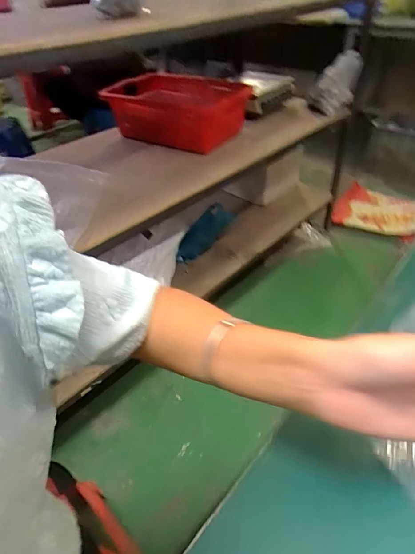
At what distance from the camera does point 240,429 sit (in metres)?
1.022

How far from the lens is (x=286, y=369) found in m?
0.230

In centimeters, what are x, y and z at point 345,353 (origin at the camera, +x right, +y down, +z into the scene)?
(8.3, 4.6, 21.0)

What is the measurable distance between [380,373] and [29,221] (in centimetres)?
23.9

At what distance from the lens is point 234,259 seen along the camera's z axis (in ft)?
4.344

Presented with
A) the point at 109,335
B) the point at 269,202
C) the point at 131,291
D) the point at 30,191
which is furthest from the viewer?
the point at 269,202

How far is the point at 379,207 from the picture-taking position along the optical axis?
5.831 feet

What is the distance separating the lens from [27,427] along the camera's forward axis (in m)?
0.271

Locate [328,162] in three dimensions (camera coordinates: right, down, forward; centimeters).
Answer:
(84.8, -80.5, 243.3)

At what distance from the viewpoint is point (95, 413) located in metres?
1.118

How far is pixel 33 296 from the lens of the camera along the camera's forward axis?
22.6cm

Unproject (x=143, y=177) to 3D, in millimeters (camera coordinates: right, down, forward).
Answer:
(-244, -380, 1323)

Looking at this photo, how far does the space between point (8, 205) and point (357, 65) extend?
143.4 centimetres

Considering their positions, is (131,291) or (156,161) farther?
(156,161)

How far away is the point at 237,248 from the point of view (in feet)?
4.380

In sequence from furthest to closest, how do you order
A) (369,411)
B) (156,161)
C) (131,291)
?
(156,161)
(131,291)
(369,411)

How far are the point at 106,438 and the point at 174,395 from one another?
0.240 meters

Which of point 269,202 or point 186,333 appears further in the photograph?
point 269,202

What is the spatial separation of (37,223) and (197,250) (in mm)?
1073

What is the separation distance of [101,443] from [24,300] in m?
0.969

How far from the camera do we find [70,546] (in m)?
0.345

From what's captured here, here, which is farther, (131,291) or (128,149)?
(128,149)

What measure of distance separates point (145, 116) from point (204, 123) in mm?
265
